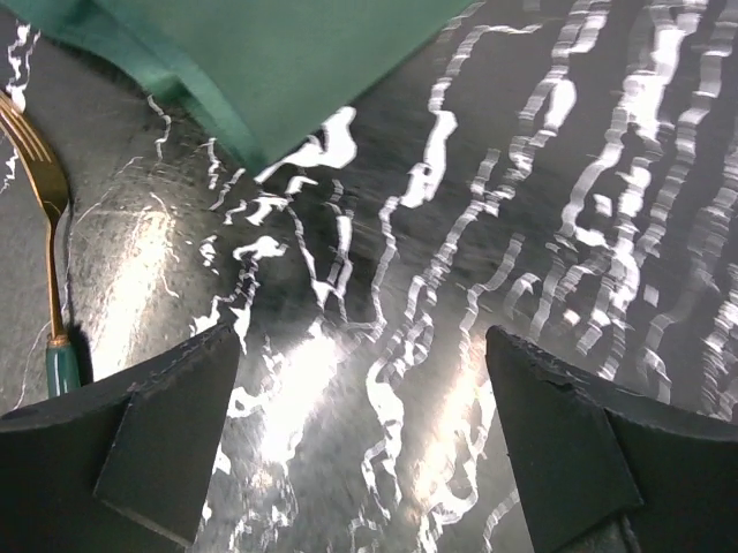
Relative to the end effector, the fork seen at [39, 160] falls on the left.
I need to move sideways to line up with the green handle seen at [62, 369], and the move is 12.8 cm to the left.
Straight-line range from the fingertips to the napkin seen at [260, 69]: 13.6 cm.
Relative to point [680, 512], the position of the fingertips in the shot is higher.
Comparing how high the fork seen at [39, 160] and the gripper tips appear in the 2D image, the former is higher.
